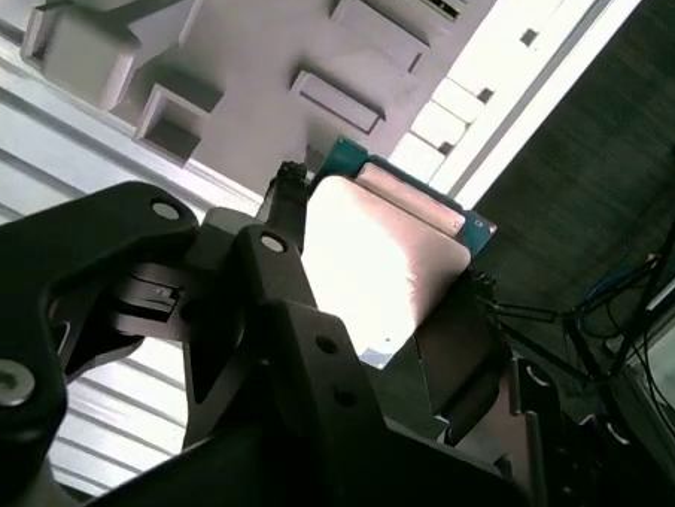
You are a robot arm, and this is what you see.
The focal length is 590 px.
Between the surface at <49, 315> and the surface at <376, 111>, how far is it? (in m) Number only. 0.311
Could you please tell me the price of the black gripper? Sorry, the photo can't show that.
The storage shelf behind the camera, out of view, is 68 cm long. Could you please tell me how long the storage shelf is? It is 68 cm long.
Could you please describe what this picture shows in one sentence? A black robotic gripper is holding a flat, shiny pale piece with a green board-like edge above a grey fixture with raised blocks and recesses, with a dark floor and some cables to the right.
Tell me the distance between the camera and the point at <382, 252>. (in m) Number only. 0.143
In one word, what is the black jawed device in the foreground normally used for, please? Gripping
